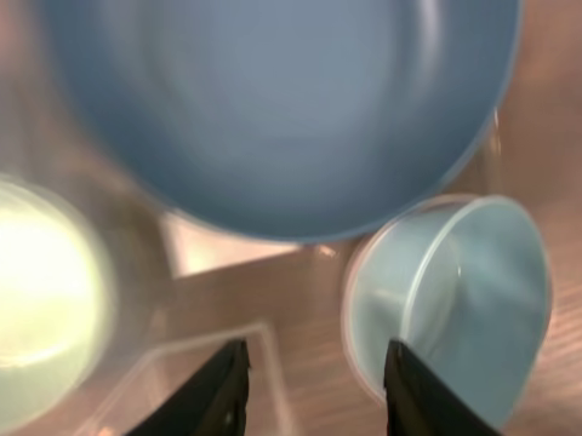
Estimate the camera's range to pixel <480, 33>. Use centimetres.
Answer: ~20.3 centimeters.
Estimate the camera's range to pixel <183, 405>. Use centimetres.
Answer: ~6.4 centimeters.
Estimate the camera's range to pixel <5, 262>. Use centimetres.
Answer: ~22.7 centimeters.
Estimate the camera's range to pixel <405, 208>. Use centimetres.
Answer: ~18.8 centimeters.
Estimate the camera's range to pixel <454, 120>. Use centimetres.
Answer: ~20.9 centimeters.
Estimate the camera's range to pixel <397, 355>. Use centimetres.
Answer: ~8.3 centimeters.
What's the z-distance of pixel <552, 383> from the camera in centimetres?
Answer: ~27.7 centimeters.
